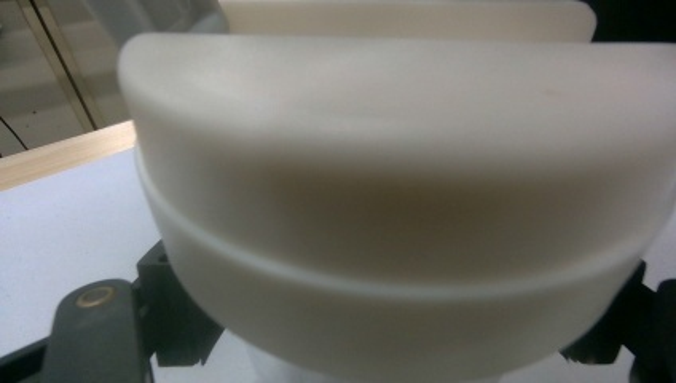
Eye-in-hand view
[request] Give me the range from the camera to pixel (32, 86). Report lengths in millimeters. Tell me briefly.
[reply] It's roughly 1043 mm from the lens.
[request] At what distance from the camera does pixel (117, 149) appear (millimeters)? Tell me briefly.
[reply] Around 293 mm.
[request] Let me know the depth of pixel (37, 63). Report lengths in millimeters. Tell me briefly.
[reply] About 1028 mm.
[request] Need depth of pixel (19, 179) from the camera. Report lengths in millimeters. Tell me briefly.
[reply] It's roughly 258 mm from the lens.
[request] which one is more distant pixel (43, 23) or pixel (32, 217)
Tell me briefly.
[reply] pixel (43, 23)
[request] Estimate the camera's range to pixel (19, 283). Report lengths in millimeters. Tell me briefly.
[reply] Somewhere near 154 mm.
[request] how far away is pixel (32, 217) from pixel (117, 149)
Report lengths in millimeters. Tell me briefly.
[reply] 117 mm
